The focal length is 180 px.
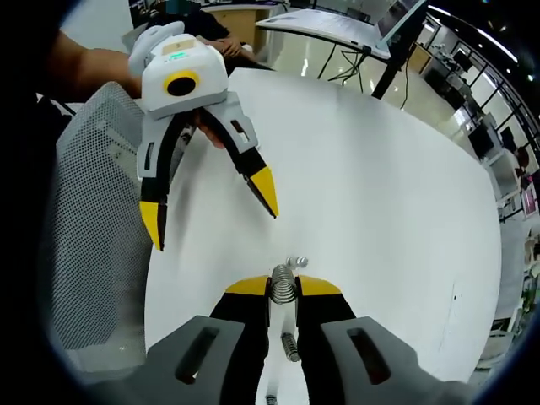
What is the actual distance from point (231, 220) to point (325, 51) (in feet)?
8.625

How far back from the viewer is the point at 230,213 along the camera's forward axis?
0.741 feet

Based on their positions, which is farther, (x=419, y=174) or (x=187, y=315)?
(x=419, y=174)

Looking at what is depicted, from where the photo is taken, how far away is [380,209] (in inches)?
9.72

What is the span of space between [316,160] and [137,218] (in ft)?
0.946

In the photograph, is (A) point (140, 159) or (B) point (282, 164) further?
(B) point (282, 164)

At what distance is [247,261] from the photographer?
0.205 metres

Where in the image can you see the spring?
(283, 283)

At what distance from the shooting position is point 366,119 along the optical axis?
0.323 m

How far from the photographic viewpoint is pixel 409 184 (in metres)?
0.273

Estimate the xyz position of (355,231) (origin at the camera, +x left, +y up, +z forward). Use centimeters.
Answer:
(-11.0, -4.5, 23.0)

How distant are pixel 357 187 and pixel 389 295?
0.177 metres

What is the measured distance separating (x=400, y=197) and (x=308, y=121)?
8.44 inches

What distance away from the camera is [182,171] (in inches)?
9.55

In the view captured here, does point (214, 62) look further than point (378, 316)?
No

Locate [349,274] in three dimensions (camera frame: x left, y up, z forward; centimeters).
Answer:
(-9.6, -10.0, 20.8)

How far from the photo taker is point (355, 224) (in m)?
0.234

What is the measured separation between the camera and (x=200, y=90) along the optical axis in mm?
110
